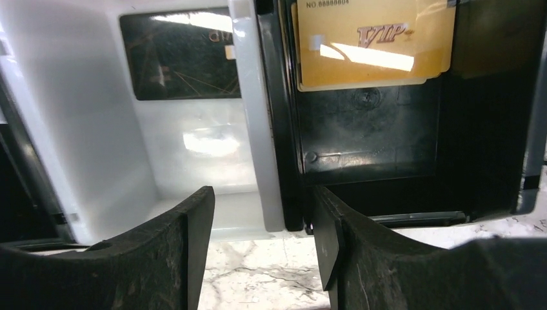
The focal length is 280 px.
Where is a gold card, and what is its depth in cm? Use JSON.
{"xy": [375, 46], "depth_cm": 16.9}
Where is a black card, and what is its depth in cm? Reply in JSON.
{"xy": [180, 61], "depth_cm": 19.2}
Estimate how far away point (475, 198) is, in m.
0.165
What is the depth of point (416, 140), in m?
0.204
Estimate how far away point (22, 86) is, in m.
0.132
